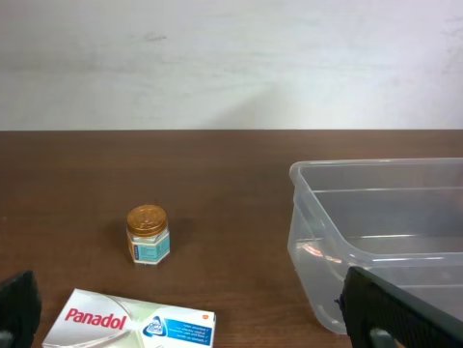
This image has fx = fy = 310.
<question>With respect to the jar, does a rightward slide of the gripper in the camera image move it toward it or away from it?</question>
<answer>Away from it</answer>
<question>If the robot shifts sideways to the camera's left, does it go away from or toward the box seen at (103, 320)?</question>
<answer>Toward</answer>
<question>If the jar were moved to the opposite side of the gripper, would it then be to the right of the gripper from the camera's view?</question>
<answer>Yes</answer>
